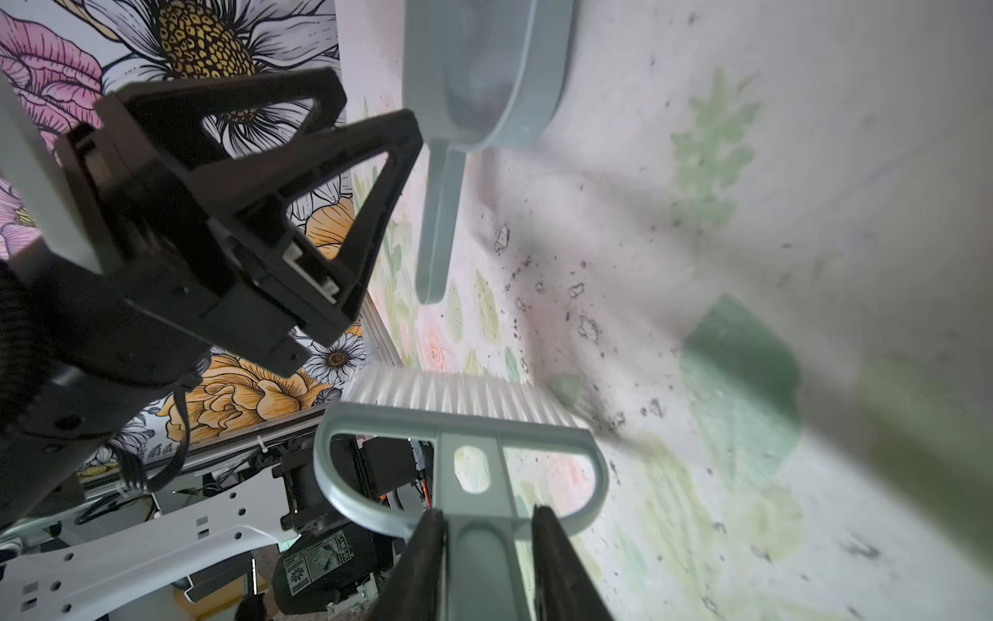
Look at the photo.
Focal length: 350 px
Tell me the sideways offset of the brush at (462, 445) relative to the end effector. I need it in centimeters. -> left 0.7 cm
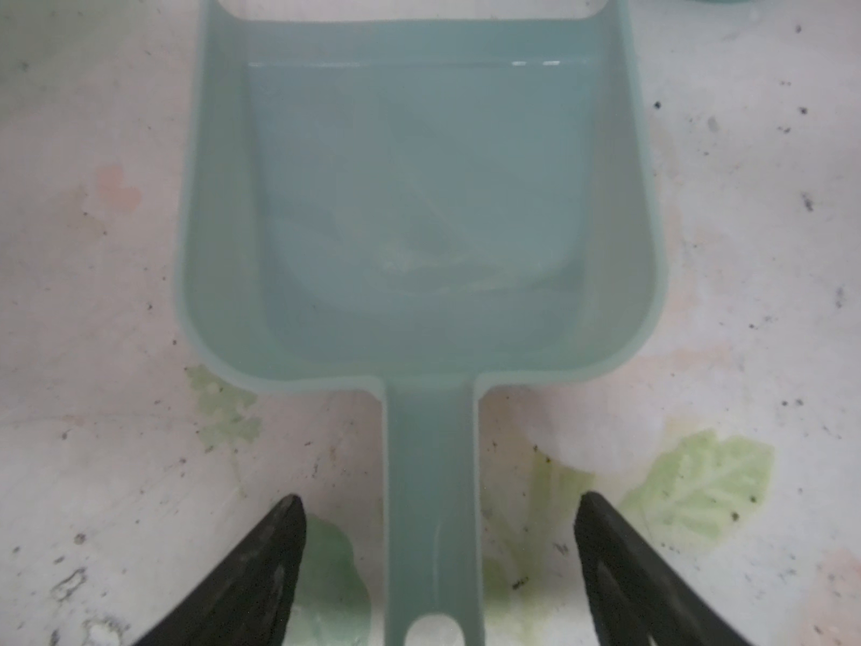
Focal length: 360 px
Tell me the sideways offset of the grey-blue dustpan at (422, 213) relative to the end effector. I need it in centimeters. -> left 0.5 cm
